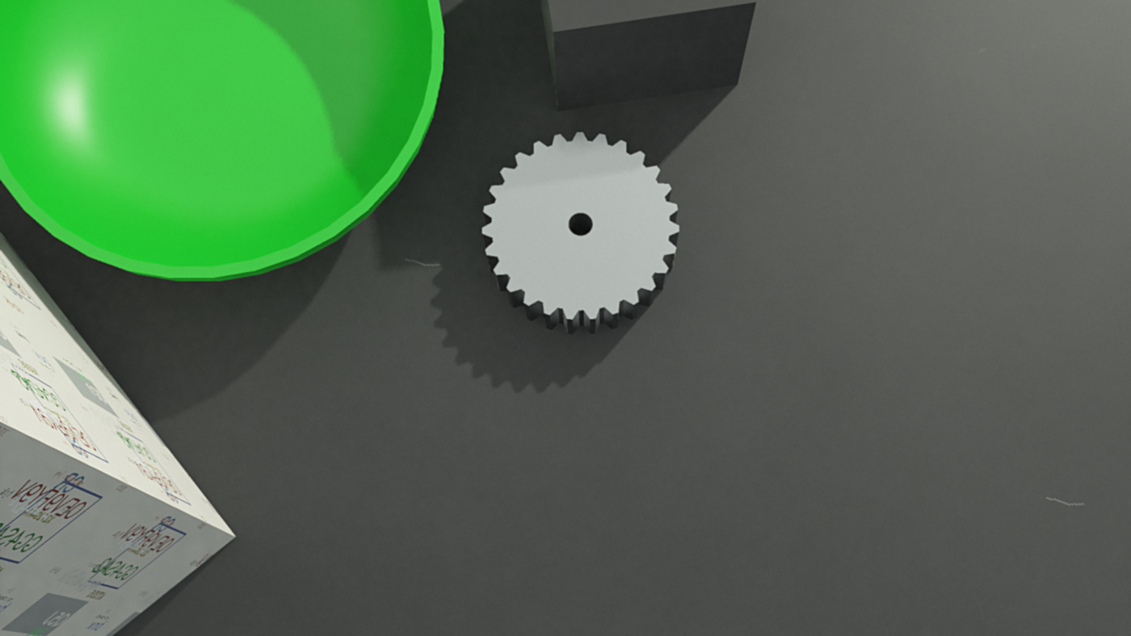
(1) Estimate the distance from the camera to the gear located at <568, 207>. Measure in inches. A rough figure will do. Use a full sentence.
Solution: The gear located at <568, 207> lies at roughly 16 inches from the camera.
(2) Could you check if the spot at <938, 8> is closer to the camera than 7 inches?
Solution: no
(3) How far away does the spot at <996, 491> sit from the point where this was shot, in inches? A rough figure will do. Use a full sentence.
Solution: The spot at <996, 491> appears at a camera distance of 16 inches.
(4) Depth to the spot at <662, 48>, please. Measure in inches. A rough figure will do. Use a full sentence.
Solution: The camera sees the spot at <662, 48> at a depth of 16 inches.
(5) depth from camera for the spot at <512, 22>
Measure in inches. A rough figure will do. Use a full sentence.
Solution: In camera coordinates, the spot at <512, 22> has a depth of 17 inches.
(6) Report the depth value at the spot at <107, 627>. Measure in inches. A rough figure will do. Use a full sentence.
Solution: The depth of the spot at <107, 627> is 15 inches.
